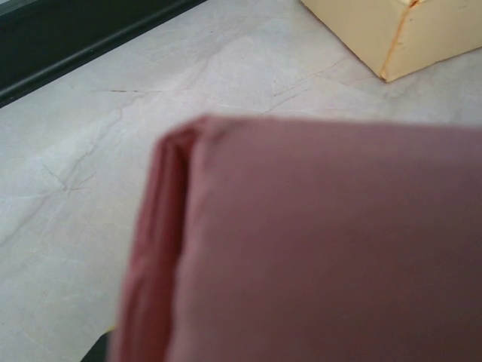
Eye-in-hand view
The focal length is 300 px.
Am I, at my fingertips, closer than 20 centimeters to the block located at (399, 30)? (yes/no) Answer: yes
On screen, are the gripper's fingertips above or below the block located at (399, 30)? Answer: below
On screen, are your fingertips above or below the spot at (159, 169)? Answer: below
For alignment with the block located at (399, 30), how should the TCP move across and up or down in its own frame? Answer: right by 7.6 centimeters, then up by 7.6 centimeters
